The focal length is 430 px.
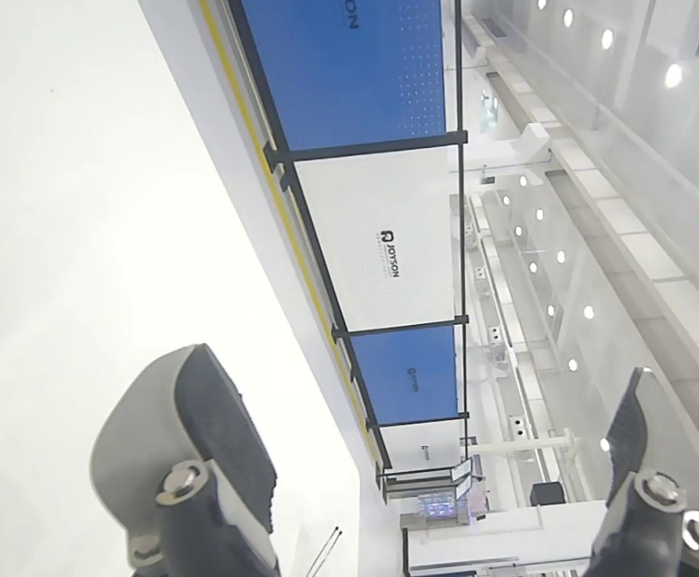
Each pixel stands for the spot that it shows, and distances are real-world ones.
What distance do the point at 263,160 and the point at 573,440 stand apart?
5.283 metres

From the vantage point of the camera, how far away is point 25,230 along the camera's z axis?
25.8cm

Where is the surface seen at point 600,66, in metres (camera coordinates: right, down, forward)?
(3.704, -3.264, 5.831)

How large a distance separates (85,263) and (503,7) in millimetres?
11025

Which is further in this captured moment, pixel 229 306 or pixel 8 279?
pixel 229 306

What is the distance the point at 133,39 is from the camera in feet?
1.279

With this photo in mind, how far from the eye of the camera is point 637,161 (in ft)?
16.994

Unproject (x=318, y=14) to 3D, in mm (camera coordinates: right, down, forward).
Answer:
(-110, -1209, 2069)

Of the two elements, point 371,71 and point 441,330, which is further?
point 441,330

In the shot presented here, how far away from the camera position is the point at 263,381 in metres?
0.516

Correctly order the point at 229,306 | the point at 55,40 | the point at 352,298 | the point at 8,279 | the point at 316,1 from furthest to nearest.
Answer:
the point at 352,298 > the point at 316,1 > the point at 229,306 > the point at 55,40 > the point at 8,279

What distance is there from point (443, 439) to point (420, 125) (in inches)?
104.91

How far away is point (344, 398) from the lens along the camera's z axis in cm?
307.0

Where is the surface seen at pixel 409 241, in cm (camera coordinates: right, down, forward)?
(39.4, -28.7, 257.8)

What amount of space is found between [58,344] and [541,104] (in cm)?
854.9

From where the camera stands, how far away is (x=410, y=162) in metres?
2.339

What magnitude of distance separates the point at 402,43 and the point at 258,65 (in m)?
0.700

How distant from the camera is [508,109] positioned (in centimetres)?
766.4

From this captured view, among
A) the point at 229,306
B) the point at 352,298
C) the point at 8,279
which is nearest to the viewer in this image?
the point at 8,279

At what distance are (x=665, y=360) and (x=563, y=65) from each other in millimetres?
5381

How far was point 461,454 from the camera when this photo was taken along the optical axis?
3.657m

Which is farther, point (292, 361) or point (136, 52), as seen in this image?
point (292, 361)

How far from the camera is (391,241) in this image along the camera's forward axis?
2599 millimetres
